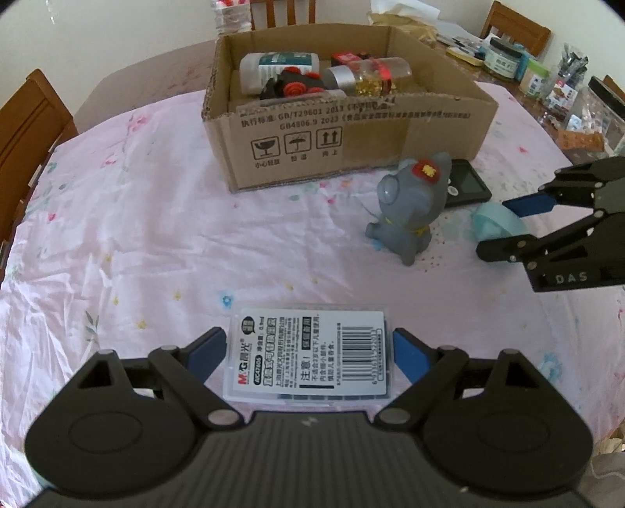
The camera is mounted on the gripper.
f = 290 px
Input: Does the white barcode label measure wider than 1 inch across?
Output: Yes.
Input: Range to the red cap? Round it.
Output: 6 inches.
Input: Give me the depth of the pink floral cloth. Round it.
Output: 8 inches.
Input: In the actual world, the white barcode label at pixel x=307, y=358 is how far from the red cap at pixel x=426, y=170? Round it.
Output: 5 inches.
